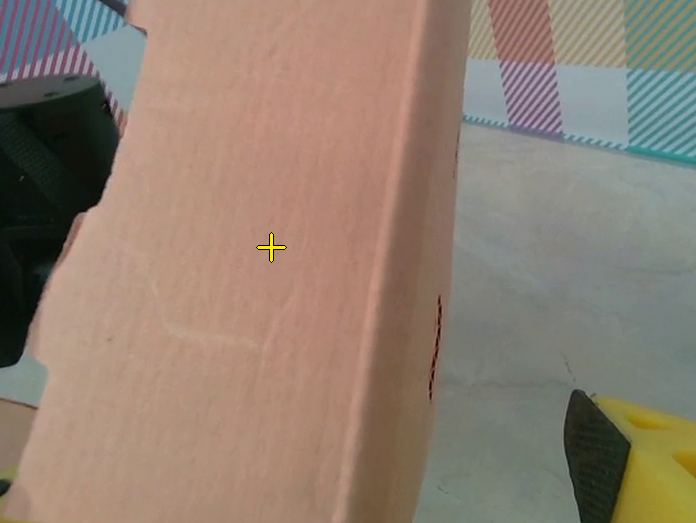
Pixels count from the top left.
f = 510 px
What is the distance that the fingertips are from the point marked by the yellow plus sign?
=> 54mm.
